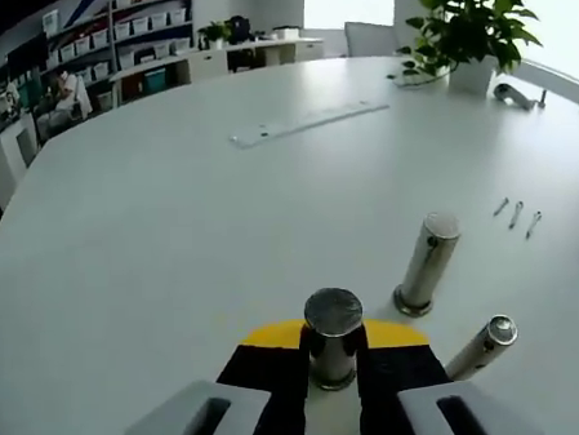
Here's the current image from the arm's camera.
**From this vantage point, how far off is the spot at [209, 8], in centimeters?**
About 378.0 cm

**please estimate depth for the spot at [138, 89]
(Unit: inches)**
About 148.1 in

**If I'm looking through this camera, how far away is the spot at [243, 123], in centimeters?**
About 41.1 cm

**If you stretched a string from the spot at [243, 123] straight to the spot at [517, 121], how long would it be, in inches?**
About 22.8 in

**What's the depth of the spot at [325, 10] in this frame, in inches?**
About 118.5 in

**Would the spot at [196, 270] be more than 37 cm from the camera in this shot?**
No

